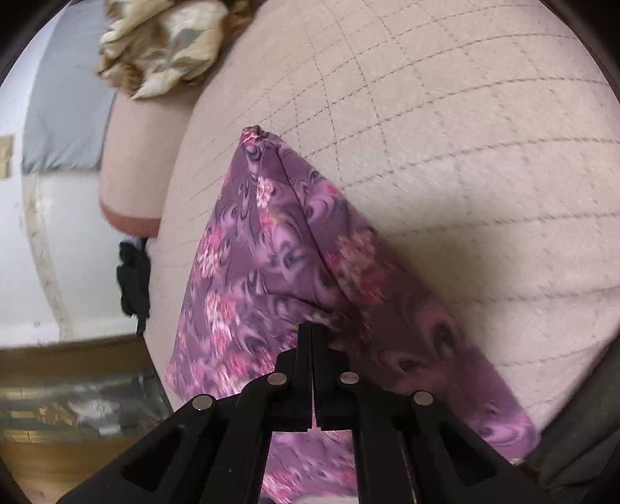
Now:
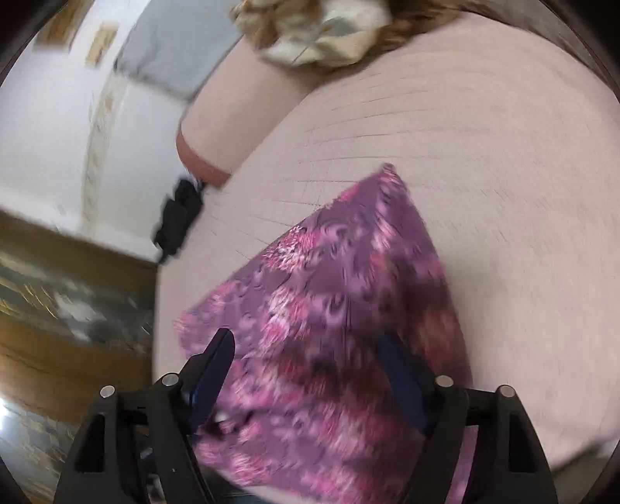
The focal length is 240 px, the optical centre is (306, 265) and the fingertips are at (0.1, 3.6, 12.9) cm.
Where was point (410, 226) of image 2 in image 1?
[292, 170]
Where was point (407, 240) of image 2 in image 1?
[294, 185]
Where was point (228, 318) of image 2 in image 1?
[193, 349]
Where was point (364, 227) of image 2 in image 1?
[247, 195]
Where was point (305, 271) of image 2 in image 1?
[222, 268]
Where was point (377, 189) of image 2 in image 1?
[245, 153]
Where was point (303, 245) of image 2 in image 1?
[213, 244]
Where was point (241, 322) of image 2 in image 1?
[202, 346]
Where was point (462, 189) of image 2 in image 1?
[331, 106]
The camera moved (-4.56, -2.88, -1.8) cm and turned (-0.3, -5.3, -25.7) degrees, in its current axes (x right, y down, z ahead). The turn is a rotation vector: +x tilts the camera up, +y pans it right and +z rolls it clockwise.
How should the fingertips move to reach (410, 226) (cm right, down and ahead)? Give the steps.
In image 1: (292, 170)
Lens distortion: too large to triangulate
Depth: about 16.4 cm
Right of the camera: about 7.7 cm
Down from the camera: about -2.9 cm
Offset = (right, down, depth) - fingertips = (7.7, -2.9, 16.4) - (0.1, 3.6, 12.9) = (7.6, -6.5, 3.5) cm
Is that point where the fingertips would close? no
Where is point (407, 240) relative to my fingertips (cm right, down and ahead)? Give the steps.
In image 1: (294, 185)
Lens distortion: too large to triangulate
Depth: about 16.0 cm
Right of the camera: about 7.2 cm
Down from the camera: about -1.7 cm
Offset = (right, down, depth) - fingertips = (7.2, -1.7, 16.0) - (0.1, 3.6, 12.9) = (7.1, -5.3, 3.1) cm
Is that point where the fingertips would close? no
